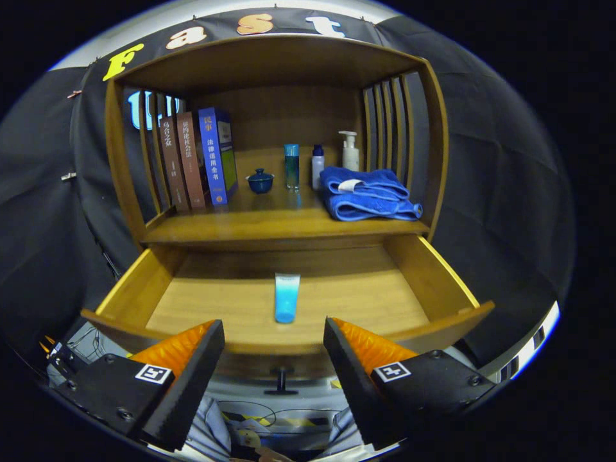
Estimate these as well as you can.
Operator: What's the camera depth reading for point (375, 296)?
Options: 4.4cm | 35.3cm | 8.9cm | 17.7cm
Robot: 35.3cm
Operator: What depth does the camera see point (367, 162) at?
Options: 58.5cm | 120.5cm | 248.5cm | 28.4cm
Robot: 58.5cm
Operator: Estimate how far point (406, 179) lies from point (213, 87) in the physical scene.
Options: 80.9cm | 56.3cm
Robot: 56.3cm
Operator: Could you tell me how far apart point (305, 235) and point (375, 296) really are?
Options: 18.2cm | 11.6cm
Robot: 18.2cm
